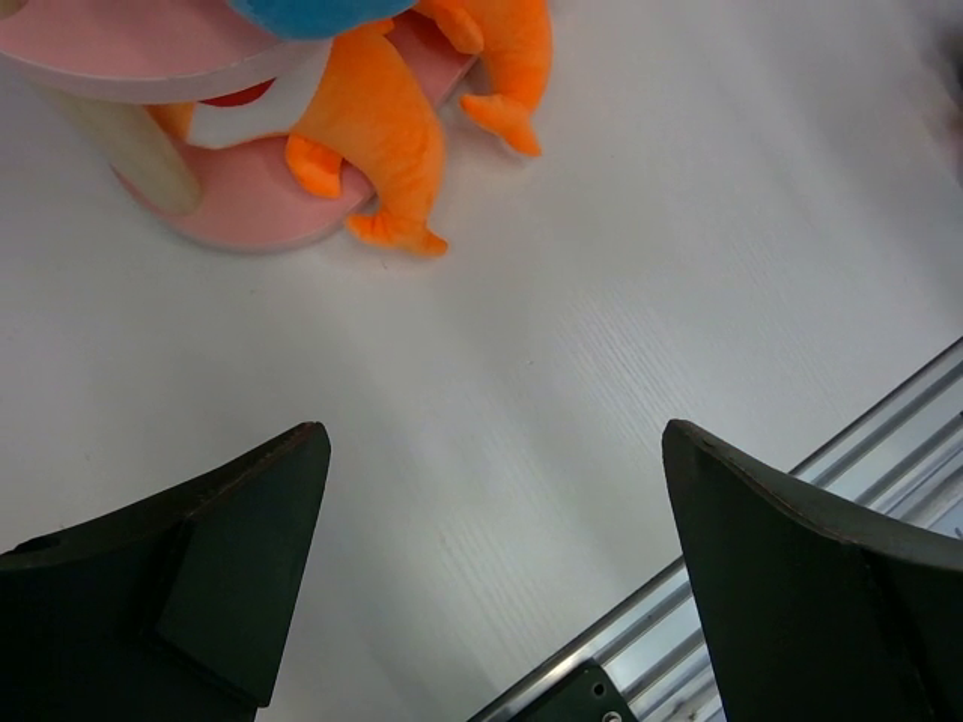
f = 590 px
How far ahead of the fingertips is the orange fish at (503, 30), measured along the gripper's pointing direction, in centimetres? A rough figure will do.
Looks like 30 centimetres.
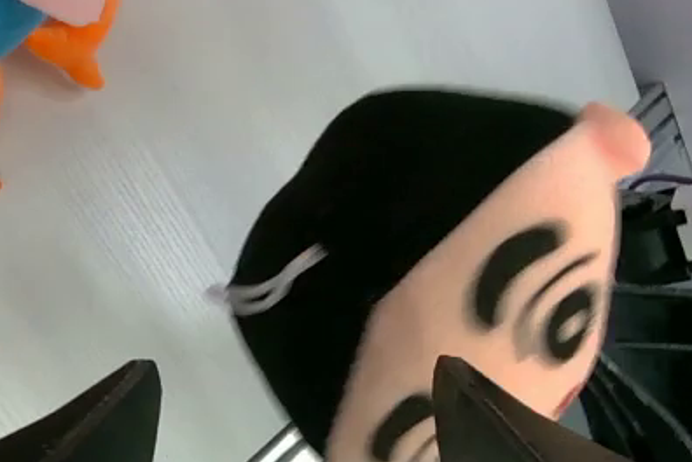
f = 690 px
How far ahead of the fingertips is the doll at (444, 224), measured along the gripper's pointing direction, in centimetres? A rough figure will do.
Looks like 4 centimetres.
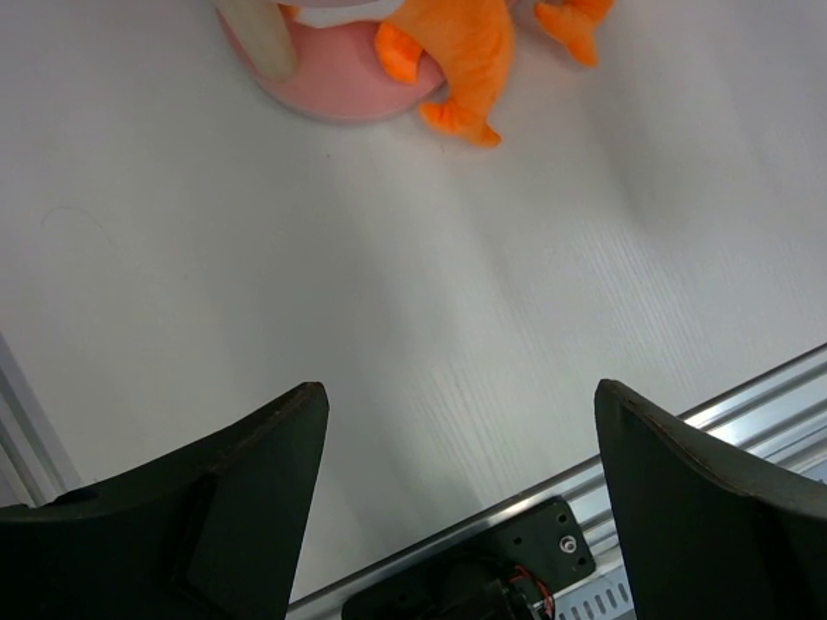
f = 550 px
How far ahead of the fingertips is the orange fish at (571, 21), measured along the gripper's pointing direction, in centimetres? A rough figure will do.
Looks like 33 centimetres.
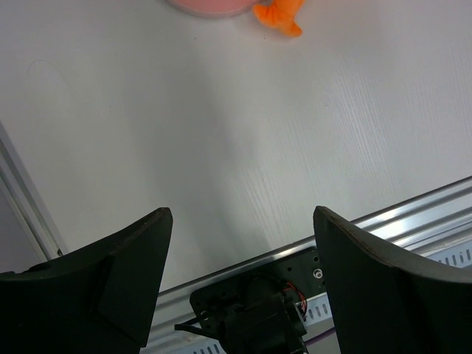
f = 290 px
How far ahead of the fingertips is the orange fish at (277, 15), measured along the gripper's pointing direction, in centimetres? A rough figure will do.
Looks like 26 centimetres.
